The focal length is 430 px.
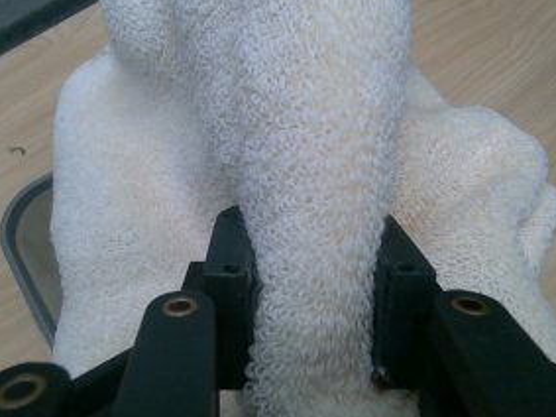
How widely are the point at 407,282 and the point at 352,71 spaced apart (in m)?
0.042

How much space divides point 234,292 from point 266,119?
0.034 m

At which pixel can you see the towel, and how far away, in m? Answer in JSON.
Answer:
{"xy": [313, 176], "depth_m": 0.084}

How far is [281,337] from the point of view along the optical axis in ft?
0.267

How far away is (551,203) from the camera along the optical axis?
0.454ft

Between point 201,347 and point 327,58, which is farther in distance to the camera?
point 327,58

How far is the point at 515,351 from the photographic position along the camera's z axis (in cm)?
6.2

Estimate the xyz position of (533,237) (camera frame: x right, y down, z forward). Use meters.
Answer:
(0.073, 0.008, 0.125)

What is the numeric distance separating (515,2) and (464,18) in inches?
2.41

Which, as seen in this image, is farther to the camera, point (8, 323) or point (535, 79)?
point (535, 79)

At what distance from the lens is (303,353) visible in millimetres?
81

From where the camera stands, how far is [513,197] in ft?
0.396

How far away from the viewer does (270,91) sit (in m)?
0.084

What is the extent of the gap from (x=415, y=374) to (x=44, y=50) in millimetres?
498

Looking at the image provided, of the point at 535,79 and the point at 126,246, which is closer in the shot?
the point at 126,246

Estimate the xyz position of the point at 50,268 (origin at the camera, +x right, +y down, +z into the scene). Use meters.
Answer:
(-0.156, 0.041, 0.283)

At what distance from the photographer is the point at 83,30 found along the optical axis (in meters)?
0.456

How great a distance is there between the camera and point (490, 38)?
0.451 m
